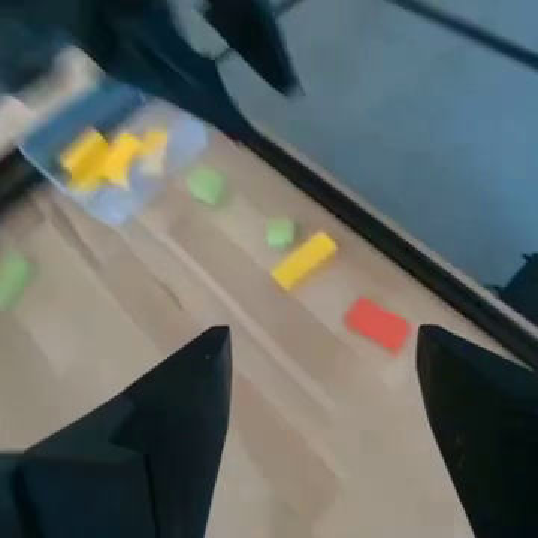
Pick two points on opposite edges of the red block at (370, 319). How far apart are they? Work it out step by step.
Actual span ≈ 6.3 cm
Endpoints: (350, 307), (406, 340)
Span in the image = √((406 − 350)² + (340 − 307)²) = 65 px
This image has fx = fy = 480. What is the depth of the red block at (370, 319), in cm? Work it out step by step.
Depth = focal length × actual span ÷ span in the image = 480 × 6.3 ÷ 65 = 46.5 cm
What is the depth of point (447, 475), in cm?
41.6
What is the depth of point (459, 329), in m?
0.47
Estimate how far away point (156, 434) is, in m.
0.06
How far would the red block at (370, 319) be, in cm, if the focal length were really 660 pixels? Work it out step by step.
Depth = focal length × actual span ÷ span in the image = 660 × 6.3 ÷ 65 = 64.0 cm
